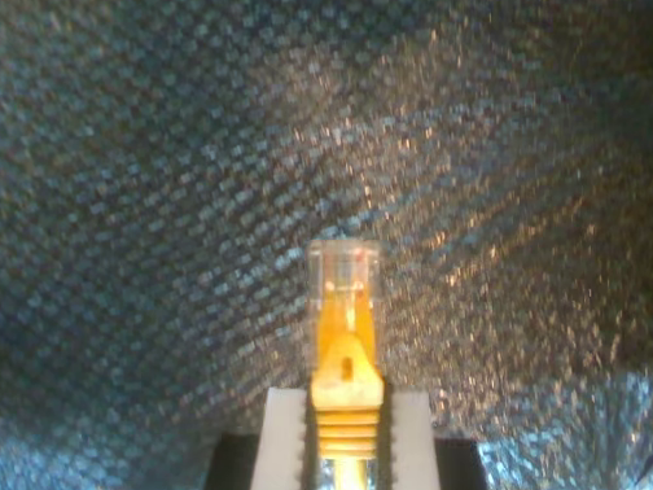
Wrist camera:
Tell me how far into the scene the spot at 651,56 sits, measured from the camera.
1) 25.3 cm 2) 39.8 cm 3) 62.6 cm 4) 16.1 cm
2
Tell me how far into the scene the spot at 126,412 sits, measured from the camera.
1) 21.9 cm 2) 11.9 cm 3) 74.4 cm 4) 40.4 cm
4
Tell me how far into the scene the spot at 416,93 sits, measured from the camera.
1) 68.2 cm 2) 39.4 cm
2
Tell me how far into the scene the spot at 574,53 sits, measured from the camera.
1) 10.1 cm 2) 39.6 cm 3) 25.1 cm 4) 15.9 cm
2
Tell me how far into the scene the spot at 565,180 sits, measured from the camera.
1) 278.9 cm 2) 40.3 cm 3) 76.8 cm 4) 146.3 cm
2
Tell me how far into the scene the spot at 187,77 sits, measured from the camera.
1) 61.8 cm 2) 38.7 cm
2
